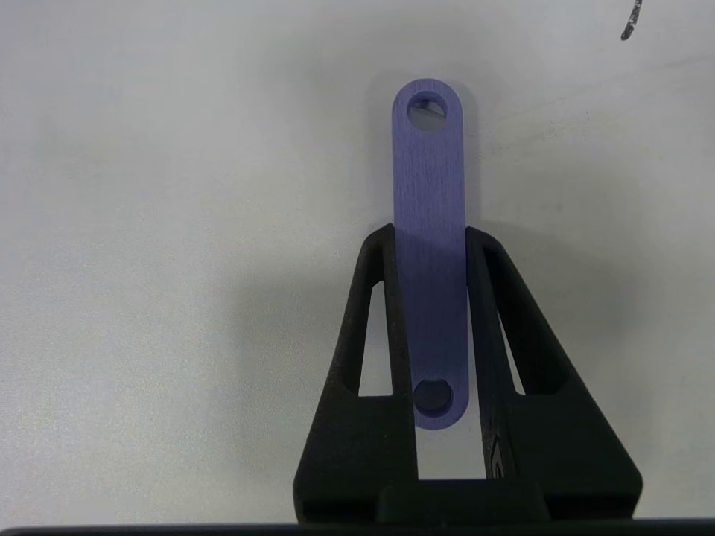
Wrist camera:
### From this vantage point, how far off is the surface at (10, 158)? Roughly is fine. Don't use digits.
Fourteen centimetres

### Work out how far the short purple strip is from the camera's viewpoint. Roughly is fine. Don't use digits.
Eleven centimetres

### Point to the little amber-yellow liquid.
No little amber-yellow liquid in this image

